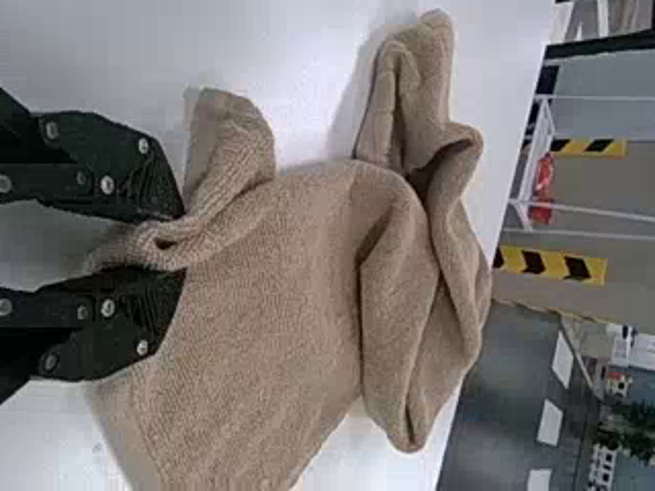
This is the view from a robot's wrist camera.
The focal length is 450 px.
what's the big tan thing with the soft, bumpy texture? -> it's a towel, crumpled and partly folded over.
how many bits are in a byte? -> eight bits
Order point (357,330) and the towel seen at (252,338) by distance to the camera: which is closest? -> The towel seen at (252,338)
Please determine how far apart point (625,447) and point (357,330) are. (Unit: centimetres) A rough figure will do. -> 1553 centimeters
Point (610,334) to the towel seen at (252,338), how far (centimetres)? A rough figure will do. -> 856 centimeters
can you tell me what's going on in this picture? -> a black two-fingered gripper is pinching a crumpled tan towel on a white surface, with a floor and some yellow and black striped markings off to the side.
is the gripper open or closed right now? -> mostly closed, pinching some fabric
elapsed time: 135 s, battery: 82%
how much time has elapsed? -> 135 seconds
